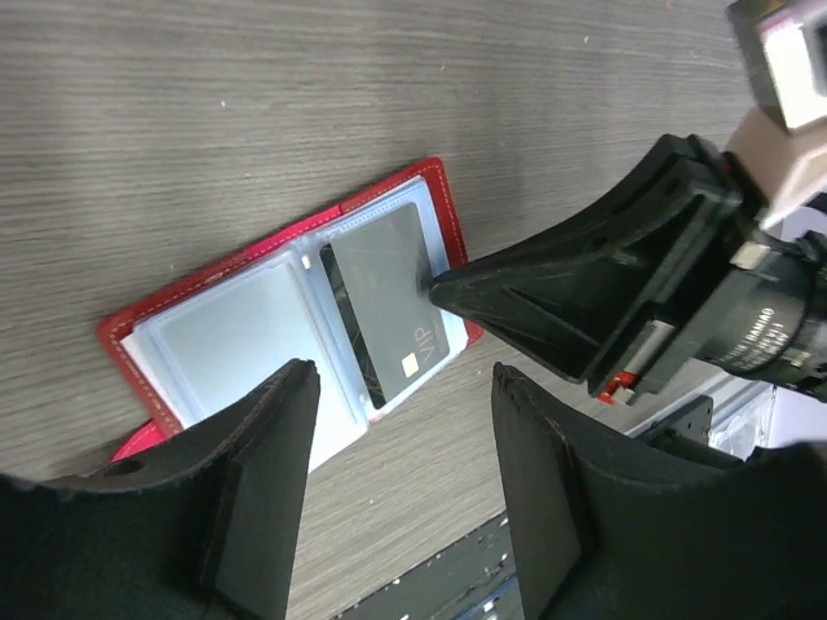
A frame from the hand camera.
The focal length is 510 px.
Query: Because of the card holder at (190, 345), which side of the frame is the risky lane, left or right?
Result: Left
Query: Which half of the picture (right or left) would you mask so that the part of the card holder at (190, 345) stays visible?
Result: Right
